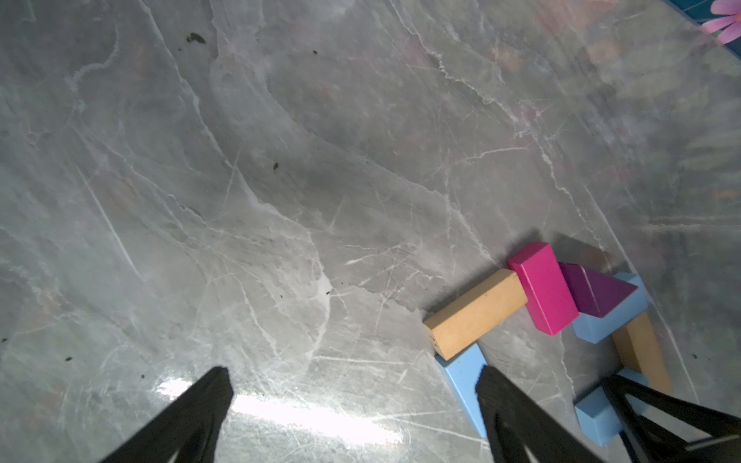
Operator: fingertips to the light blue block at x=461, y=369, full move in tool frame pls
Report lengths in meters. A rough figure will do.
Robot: Using the gripper's own axes, the move from the fingertips to the light blue block at x=461, y=369 is 0.07 m to the right, 0.07 m down and 0.06 m forward.
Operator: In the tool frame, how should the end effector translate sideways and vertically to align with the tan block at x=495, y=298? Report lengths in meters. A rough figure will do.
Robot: In the end effector's frame, pointing the fingers straight at the tan block at x=495, y=298 calls for a shift of 0.10 m to the right and 0.03 m down.
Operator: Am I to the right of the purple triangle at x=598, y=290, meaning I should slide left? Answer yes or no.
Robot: No.
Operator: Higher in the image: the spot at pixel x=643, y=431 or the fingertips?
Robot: In the image, the fingertips appear higher than the spot at pixel x=643, y=431.
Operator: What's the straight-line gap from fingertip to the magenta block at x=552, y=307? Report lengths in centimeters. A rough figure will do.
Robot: The fingertips are 17 cm from the magenta block at x=552, y=307.
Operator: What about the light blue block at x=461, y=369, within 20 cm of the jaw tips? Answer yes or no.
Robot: Yes.
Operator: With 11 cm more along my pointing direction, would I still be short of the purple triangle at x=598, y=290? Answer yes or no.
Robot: No.
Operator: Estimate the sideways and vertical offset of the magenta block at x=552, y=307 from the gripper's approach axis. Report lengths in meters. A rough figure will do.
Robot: The sideways and vertical offset from the gripper's axis to the magenta block at x=552, y=307 is 0.14 m to the right and 0.05 m down.
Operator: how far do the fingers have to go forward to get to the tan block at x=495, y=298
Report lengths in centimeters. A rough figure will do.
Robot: 8 cm.
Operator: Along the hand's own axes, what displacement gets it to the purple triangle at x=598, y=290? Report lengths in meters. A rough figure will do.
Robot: The TCP reaches the purple triangle at x=598, y=290 after a tool-frame translation of 0.17 m to the right, 0.03 m down and 0.09 m forward.
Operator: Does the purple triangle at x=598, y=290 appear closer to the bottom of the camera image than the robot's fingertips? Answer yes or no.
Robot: No.
